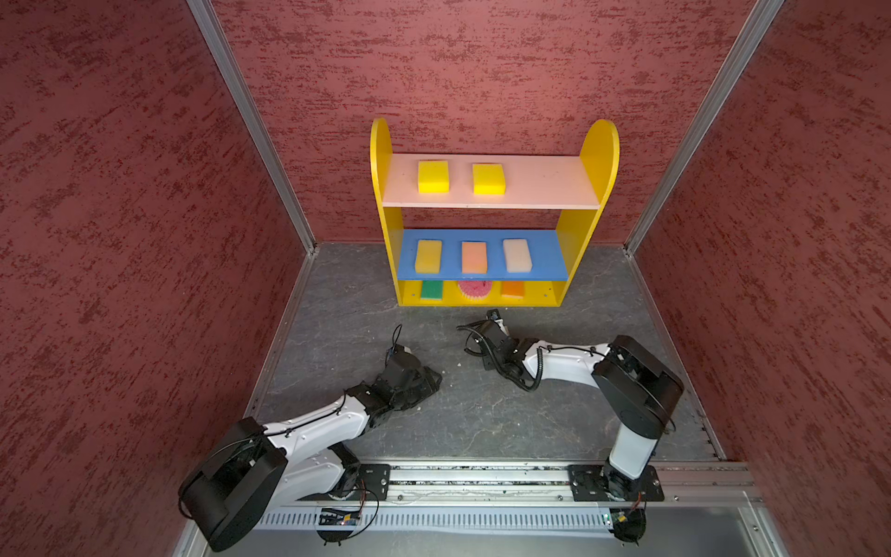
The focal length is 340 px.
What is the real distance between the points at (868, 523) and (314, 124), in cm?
139.9
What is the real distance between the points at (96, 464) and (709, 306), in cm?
130.9
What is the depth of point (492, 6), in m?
0.72
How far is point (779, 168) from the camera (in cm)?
70.6
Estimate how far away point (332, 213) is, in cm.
117.5
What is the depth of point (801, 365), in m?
0.66
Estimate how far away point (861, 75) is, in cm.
56.9
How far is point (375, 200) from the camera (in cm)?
74.8
